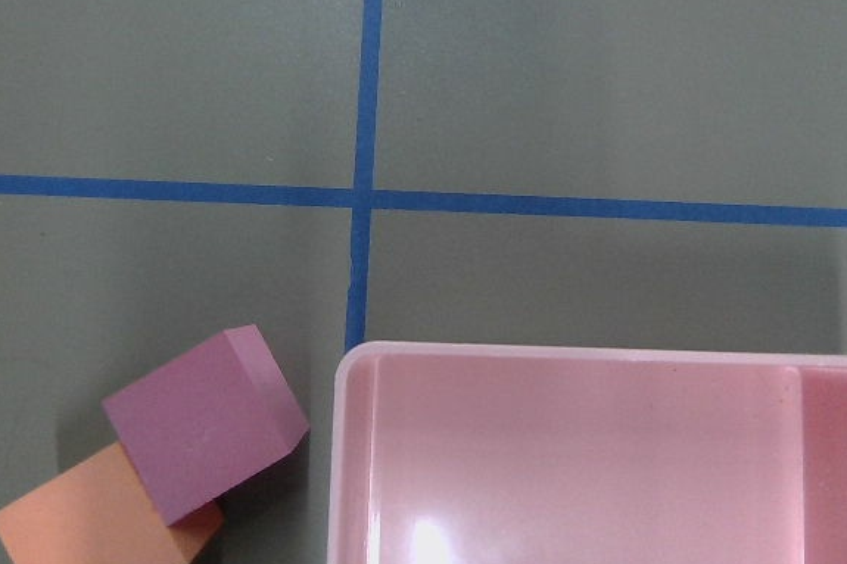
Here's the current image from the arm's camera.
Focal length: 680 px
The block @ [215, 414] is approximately 75 millimetres in width.
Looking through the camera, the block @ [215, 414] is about 289 millimetres away.
